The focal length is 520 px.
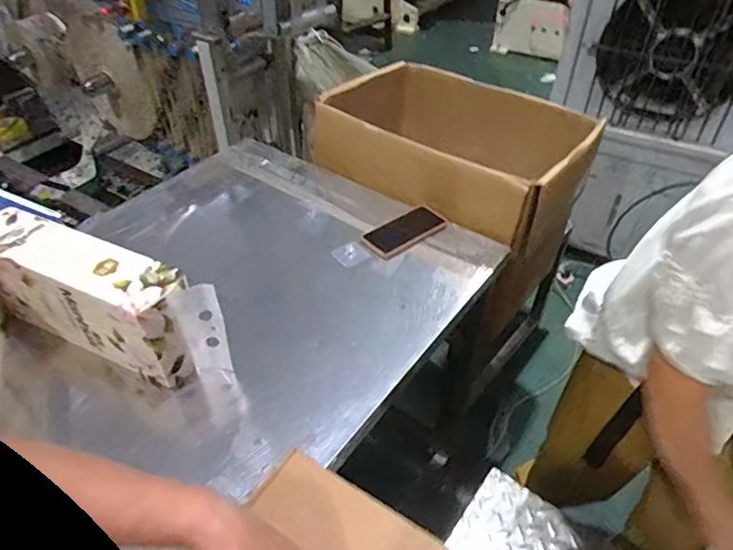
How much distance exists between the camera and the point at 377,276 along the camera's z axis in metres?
0.923

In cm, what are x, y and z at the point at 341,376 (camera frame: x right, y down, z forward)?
(-3.7, 14.9, 76.4)

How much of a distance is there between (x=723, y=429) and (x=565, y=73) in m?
1.392

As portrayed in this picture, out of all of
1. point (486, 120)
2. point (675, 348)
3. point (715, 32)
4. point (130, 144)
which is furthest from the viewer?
point (130, 144)

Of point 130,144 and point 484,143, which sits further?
point 130,144

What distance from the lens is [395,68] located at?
1.274 m

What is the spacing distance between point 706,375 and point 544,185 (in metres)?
0.481

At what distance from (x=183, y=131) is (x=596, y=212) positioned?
1.534 metres

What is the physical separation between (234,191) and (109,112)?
1.483 meters

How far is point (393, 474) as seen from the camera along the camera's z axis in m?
1.445

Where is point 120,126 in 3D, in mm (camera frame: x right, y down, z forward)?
(-1073, -649, 2287)

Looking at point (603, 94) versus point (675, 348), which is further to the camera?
point (603, 94)

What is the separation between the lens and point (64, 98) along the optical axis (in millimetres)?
2397

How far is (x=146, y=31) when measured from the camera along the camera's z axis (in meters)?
1.713

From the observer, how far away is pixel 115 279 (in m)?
0.702

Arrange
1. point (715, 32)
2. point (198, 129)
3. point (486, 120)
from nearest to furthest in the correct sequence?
point (486, 120) < point (715, 32) < point (198, 129)

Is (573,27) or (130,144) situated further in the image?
(130,144)

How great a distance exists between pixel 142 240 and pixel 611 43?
1518mm

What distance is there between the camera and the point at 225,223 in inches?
40.54

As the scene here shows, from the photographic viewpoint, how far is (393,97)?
1288mm

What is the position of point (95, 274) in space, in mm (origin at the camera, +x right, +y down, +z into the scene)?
(-365, -1, 706)

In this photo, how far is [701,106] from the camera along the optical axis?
63.20 inches

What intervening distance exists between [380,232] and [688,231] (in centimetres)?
56.0
